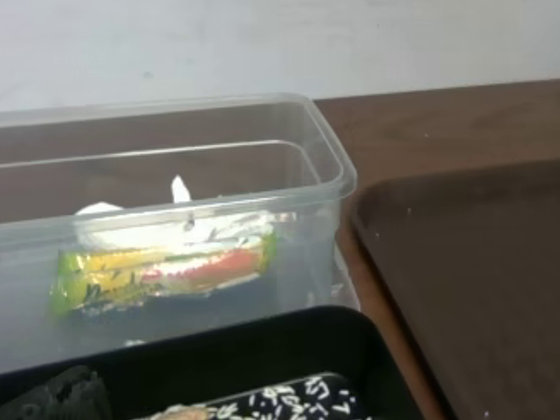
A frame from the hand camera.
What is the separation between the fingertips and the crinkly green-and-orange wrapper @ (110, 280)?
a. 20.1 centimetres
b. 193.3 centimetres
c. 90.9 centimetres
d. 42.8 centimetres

a

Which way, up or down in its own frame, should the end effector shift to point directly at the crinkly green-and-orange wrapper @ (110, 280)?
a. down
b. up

a

